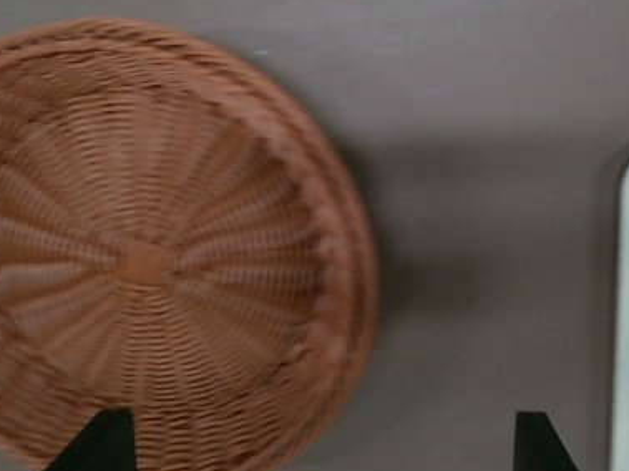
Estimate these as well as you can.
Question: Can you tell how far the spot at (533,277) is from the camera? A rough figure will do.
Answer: I'd say 16 in.

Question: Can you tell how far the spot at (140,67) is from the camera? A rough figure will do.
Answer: I'd say 14 in.

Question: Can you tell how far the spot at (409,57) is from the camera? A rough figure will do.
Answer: I'd say 15 in.

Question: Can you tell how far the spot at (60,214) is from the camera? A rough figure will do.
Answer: I'd say 17 in.

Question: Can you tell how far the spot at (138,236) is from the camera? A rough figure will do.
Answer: I'd say 17 in.

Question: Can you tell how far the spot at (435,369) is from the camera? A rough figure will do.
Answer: I'd say 17 in.

